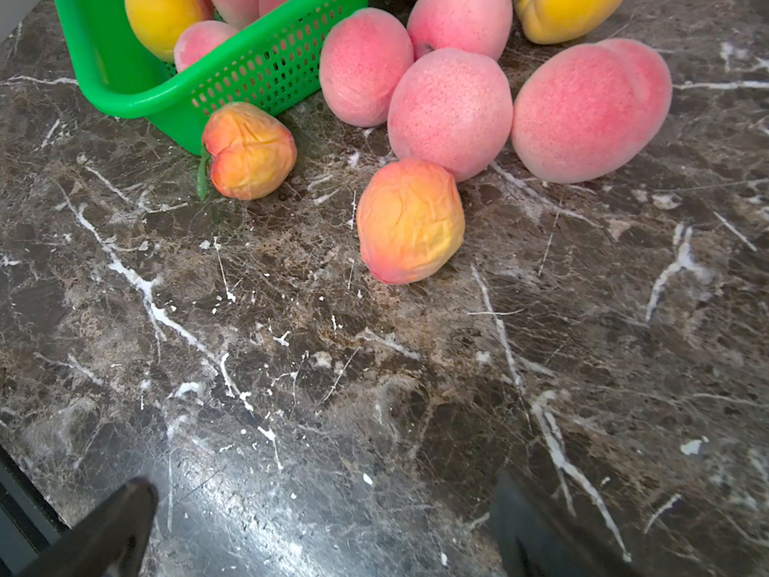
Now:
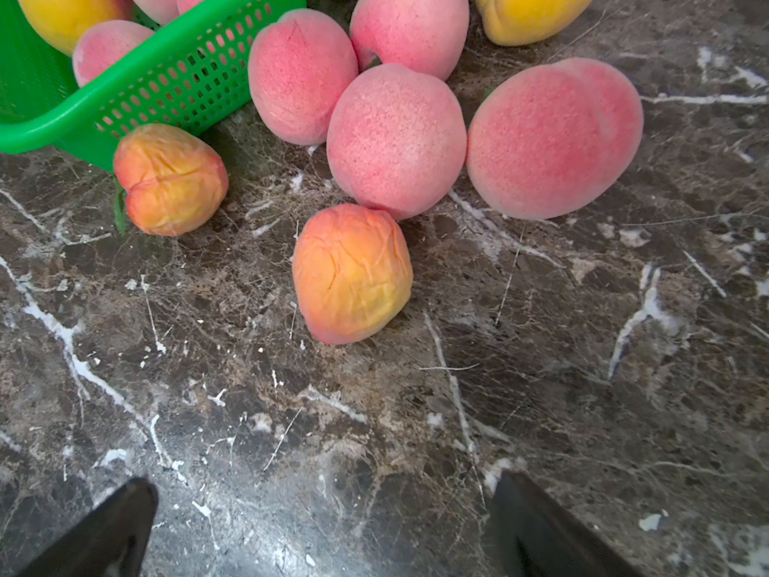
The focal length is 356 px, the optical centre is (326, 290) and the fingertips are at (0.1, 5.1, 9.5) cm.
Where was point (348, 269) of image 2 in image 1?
[414, 206]
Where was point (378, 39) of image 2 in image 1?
[434, 33]
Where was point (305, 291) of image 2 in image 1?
[373, 229]
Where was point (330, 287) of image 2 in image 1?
[397, 223]
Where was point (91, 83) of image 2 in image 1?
[192, 67]
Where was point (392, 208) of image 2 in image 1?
[447, 167]
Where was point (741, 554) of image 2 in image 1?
out of view
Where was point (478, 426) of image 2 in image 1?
[524, 363]
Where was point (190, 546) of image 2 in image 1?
[256, 466]
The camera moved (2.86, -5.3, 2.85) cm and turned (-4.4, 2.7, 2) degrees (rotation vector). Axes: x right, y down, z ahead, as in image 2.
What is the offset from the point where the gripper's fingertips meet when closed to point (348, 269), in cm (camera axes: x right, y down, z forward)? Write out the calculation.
In image 1: (414, 206)
Lens distortion: small
Without the rotation = (414, 206) rotated by (4.4, -2.7, -2) degrees = (395, 175)
Parallax in y = 175 - 269 = -94 px
Pixels from centre = 175 - 290 = -115 px
Depth = (focal length × move down - pixels from centre × move ahead) / parallax = (356 × (-5.3) - (-115) × 2.85) / (-94) = (-1886.8 - (-327.75)) / (-94) = -1559.05 / (-94) = 16.6 cm
Right of the camera = (x - centre x) × depth / focal length = (348 - 326) × 16.6 / 356 = 1.0 cm
Down from the camera = (y - centre y) × depth / focal length = (269 - 290) × 16.6 / 356 = -1.0 cm
Offset = (right, down, depth) - fingertips = (1.0, -1.0, 16.6) - (0.1, 5.1, 9.5) = (0.9, -6.1, 7.1) cm
Would closing now pinch that exact spot? no
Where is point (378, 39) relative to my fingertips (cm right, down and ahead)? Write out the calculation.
In image 1: (434, 33)
Lens distortion: small, but non-square pixels can throw off triangulation
Depth by eye ≈ 22.5 cm
Right of the camera ≈ 3.3 cm
Down from the camera ≈ -14.8 cm
Offset = (right, down, depth) - fingertips = (3.3, -14.8, 22.5) - (0.1, 5.1, 9.5) = (3.2, -19.9, 13.0) cm
Would closing now pinch that exact spot? no
